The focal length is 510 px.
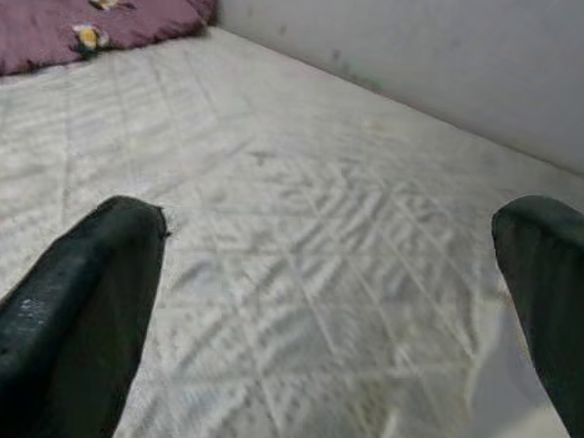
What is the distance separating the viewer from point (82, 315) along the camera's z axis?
66 millimetres

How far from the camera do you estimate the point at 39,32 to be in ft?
3.64

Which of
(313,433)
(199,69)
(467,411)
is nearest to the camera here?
(313,433)

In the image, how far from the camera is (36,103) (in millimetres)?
892

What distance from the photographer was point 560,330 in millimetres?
82

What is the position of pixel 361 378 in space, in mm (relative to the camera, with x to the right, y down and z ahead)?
(78, 177, 577)

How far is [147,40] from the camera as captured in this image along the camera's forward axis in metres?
1.27

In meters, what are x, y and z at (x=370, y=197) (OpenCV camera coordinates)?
(0.142, -0.040, 0.918)

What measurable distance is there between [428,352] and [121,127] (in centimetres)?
62.6

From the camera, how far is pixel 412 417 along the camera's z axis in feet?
1.82

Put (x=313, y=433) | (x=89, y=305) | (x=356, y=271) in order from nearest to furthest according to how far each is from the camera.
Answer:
(x=89, y=305) < (x=313, y=433) < (x=356, y=271)

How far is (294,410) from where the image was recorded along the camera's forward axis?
0.52 m

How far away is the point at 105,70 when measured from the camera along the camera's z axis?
1078 millimetres

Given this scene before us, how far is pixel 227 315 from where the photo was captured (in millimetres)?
600

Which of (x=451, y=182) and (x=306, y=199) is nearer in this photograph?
(x=306, y=199)

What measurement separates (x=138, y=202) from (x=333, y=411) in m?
0.49

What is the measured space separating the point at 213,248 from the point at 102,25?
2.682 feet

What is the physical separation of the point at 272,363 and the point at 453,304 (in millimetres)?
304

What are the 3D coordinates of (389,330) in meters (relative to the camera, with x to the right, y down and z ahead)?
(0.123, 0.140, 0.651)

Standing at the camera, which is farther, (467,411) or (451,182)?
(451,182)

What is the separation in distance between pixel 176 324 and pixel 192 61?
86.1cm

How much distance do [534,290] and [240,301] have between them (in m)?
0.55
